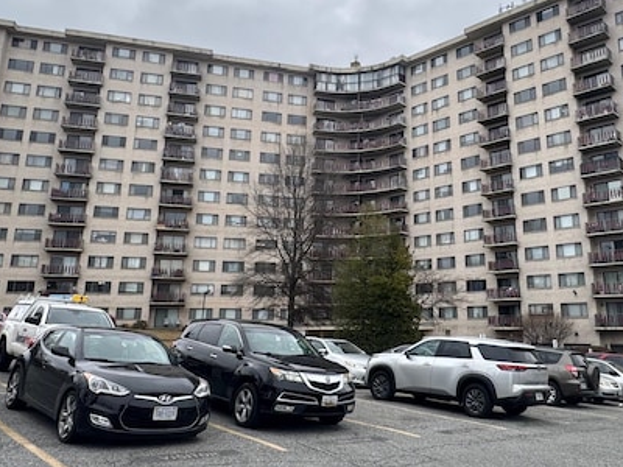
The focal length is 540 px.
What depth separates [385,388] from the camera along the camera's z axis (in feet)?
43.8

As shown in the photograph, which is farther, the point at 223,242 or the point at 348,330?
the point at 223,242

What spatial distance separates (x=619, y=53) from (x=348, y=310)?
33368 mm

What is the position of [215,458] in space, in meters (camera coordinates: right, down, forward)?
(-1.09, 2.64, 6.76)

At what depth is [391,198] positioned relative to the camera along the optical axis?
6006cm

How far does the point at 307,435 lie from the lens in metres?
8.48

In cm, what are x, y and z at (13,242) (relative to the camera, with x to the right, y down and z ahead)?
(-2809, 61, 5571)

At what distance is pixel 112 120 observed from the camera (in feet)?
196

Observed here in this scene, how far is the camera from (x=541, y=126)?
4686 centimetres

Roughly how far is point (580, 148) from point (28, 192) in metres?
52.7

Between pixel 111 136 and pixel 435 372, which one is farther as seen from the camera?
pixel 111 136

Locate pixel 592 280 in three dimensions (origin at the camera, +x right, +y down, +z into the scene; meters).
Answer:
(22.69, 3.87, 41.16)

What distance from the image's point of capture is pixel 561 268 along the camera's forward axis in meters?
43.4

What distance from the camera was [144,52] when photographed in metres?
61.4

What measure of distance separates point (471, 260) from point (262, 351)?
44.6m

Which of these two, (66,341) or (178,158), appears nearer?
(66,341)

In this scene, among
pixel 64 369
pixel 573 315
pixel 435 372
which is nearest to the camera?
pixel 64 369

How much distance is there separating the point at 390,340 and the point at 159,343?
22950 millimetres

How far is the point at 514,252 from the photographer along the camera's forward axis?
47674 millimetres

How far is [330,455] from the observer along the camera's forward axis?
714 centimetres

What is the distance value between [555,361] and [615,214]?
32280 mm

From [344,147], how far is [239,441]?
57.7 m

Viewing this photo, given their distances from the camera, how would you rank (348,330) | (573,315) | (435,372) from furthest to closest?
(573,315)
(348,330)
(435,372)
